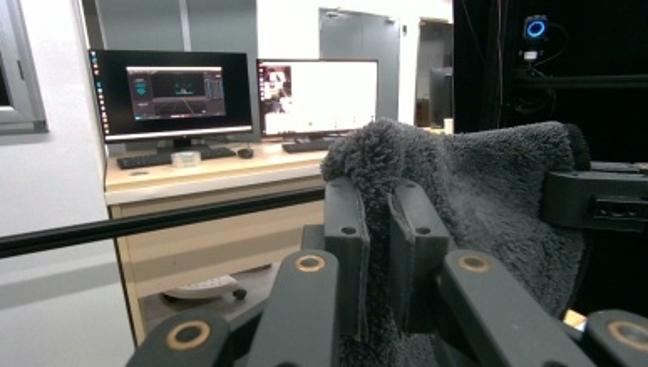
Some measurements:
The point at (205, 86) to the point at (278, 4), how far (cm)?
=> 264.2 centimetres
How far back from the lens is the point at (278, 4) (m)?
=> 3.766 metres
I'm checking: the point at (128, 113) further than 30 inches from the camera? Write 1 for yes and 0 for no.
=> 1
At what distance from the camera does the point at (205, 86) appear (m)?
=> 1.555 metres
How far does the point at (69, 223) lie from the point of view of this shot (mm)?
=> 1062 millimetres
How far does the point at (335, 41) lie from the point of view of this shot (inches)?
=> 181.0 inches
